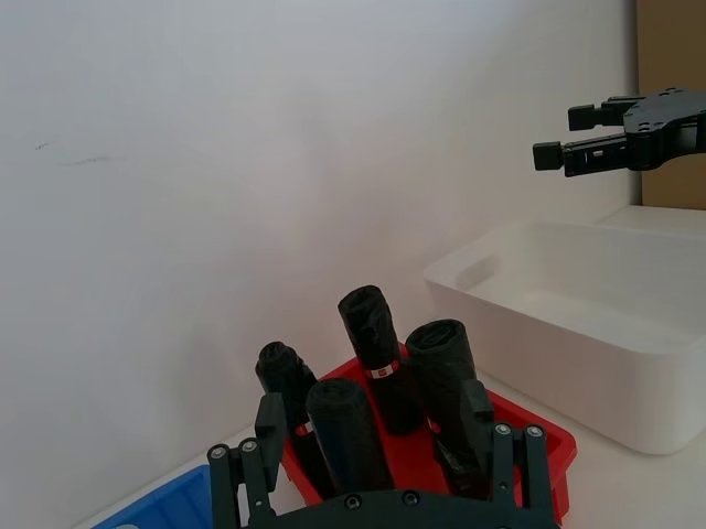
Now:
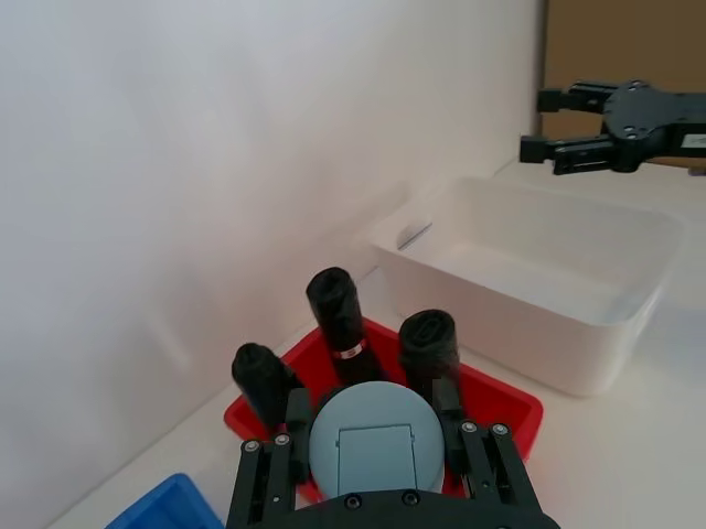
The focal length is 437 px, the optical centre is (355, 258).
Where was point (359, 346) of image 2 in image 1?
[389, 367]
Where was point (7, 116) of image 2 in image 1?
[121, 149]
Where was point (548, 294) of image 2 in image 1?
[627, 344]
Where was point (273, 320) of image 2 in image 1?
[330, 350]
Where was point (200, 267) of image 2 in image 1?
[261, 287]
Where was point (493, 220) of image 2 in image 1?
[566, 265]
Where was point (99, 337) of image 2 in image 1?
[169, 337]
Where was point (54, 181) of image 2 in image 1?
[148, 200]
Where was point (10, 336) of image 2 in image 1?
[101, 323]
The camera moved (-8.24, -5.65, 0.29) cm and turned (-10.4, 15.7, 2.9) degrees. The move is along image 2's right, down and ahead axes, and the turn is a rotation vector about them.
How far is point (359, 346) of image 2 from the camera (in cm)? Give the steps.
Same point in image 1: (389, 367)
Lens distortion: small
Without the rotation = (389, 367) rotated by (10.4, -15.7, -2.9) degrees = (272, 287)
Disparity in x = 272 − 359 = -87 px
Pixels from centre = 272 − 355 = -83 px
Depth = (focal length × move right − pixels from centre × move ahead) / disparity = (437 × (-8.24) − (-83) × 0.29) / (-87) = (-3600.88 − (-24.07)) / (-87) = -3576.81 / (-87) = 41.1 cm
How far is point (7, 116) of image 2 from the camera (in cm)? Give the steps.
Same point in image 1: (121, 149)
Lens distortion: small
Without the rotation = (121, 149) rotated by (10.4, -15.7, -2.9) degrees = (-103, 41)
Disparity in x = -103 − 7 = -110 px
Pixels from centre = -103 − 355 = -458 px
Depth = (focal length × move right − pixels from centre × move ahead) / disparity = (437 × (-8.24) − (-458) × 0.29) / (-110) = (-3600.88 − (-132.82)) / (-110) = -3468.06 / (-110) = 31.5 cm
